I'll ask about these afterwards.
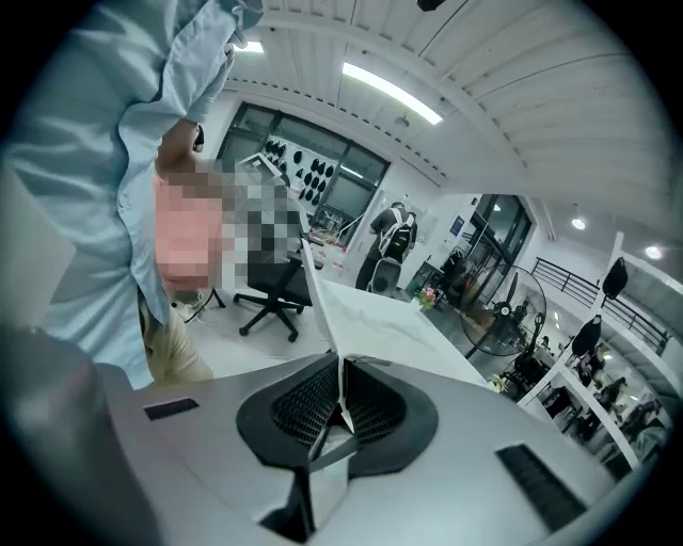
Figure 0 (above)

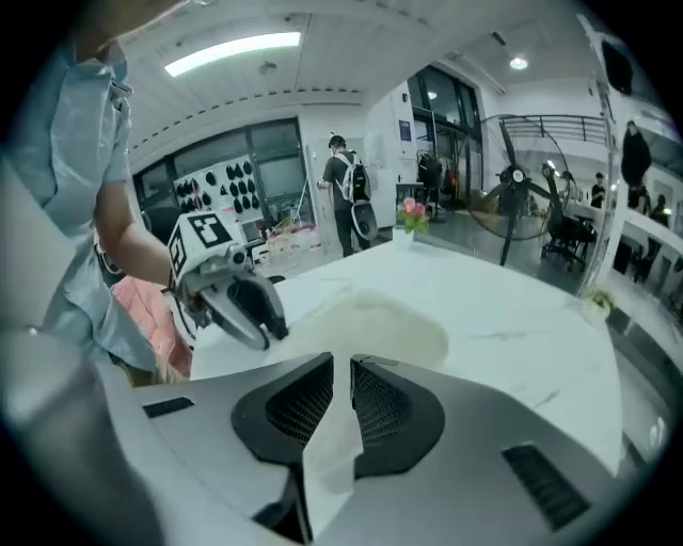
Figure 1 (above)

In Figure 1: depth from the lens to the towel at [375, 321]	25 centimeters
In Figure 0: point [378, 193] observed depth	300 centimeters
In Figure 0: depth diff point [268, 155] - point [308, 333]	132 centimeters
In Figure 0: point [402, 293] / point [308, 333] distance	241 centimeters
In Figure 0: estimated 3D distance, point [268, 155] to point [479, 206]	546 centimeters
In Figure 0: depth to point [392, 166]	280 centimeters
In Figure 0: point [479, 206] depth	350 centimeters
